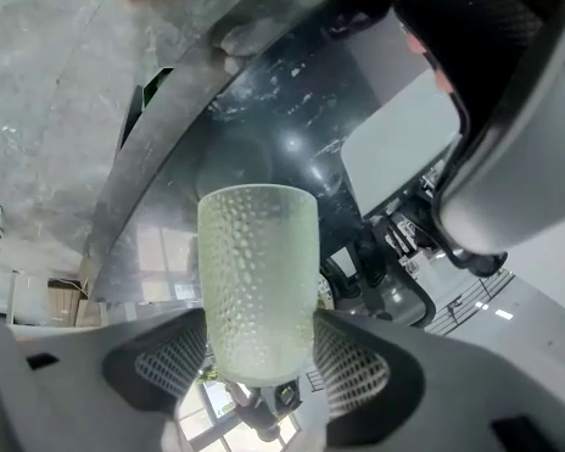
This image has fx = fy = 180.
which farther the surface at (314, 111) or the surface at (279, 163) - the surface at (279, 163)
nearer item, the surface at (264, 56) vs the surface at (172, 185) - the surface at (264, 56)
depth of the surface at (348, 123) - 0.131 m
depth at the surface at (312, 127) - 0.124 m
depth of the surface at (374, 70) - 0.099 m
